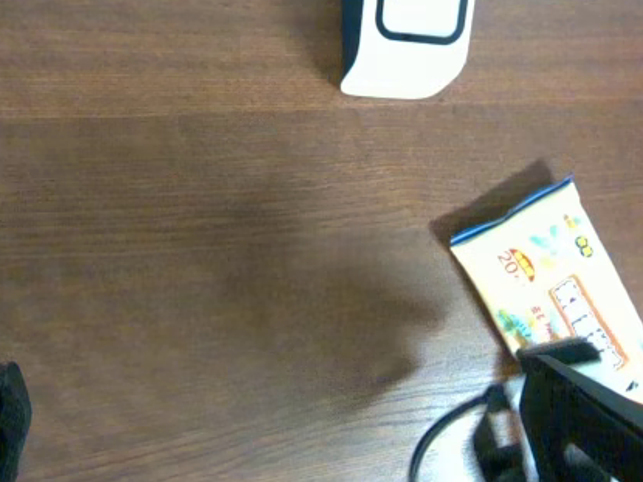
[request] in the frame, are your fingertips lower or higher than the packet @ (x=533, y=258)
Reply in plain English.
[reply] In the frame, the fingertips appear lower than the packet @ (x=533, y=258).
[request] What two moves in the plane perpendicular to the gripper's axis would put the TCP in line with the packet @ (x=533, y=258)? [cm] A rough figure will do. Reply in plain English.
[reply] To line the gripper up with the packet @ (x=533, y=258) in its own frame, it should move 22 centimetres right and 16 centimetres down.
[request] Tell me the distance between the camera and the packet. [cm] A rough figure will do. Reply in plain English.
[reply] Along the camera's viewing axis, the packet is 44 centimetres out.
